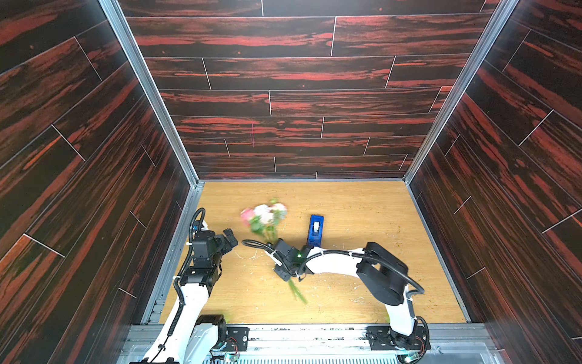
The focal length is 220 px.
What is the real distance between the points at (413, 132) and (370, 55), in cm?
41.5
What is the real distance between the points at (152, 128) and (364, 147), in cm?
93.7
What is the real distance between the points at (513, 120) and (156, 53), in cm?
116.1
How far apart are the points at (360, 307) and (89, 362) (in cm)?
84.1
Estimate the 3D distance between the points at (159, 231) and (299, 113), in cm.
76.9
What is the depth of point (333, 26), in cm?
70.4
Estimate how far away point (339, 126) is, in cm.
98.7
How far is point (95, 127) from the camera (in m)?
0.634
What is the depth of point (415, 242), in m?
0.990
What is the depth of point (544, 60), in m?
0.571
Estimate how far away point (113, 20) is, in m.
0.684
